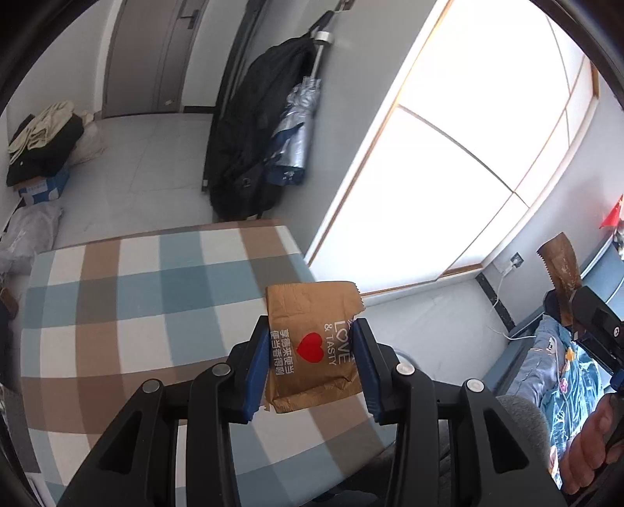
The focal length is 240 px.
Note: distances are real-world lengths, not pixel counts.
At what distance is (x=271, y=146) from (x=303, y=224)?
0.563 ft

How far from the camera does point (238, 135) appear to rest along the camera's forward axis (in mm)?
413

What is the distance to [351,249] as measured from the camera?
551mm

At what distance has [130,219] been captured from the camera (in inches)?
31.33

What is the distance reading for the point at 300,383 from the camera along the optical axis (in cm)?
10.6

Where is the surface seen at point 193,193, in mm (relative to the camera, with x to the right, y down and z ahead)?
(-571, -353, 1035)

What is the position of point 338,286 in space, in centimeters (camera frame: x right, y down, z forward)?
(1.4, 1.1, 12.3)

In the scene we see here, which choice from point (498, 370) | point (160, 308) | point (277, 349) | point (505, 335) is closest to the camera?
point (277, 349)

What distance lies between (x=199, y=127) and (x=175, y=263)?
1.838 metres

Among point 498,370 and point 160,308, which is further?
point 498,370

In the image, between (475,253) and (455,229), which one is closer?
(455,229)

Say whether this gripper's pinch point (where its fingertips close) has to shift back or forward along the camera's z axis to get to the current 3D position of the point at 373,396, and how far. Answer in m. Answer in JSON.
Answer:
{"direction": "back", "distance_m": 0.058}

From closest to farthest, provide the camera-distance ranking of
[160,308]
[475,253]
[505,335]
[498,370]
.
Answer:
[160,308], [498,370], [475,253], [505,335]

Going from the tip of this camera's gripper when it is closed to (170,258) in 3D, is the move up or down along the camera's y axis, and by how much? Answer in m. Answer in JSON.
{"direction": "up", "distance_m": 0.044}

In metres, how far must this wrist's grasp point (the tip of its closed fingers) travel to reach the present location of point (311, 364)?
0.026

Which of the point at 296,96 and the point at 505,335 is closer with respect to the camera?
the point at 296,96

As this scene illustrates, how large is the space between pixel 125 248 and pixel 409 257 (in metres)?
0.731

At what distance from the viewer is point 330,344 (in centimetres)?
11.1

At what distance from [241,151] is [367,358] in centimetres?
47.4

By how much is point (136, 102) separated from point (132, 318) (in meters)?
2.458

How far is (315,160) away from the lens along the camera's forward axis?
16.95 inches

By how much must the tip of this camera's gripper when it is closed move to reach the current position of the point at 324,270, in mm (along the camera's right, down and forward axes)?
(32, -25, 449)

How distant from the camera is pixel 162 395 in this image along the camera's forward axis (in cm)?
6.1

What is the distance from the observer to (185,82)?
151.3cm

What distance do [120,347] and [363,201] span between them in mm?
442

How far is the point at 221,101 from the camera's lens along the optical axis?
727 millimetres

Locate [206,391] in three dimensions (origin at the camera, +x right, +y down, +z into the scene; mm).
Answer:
(-33, 40, 64)
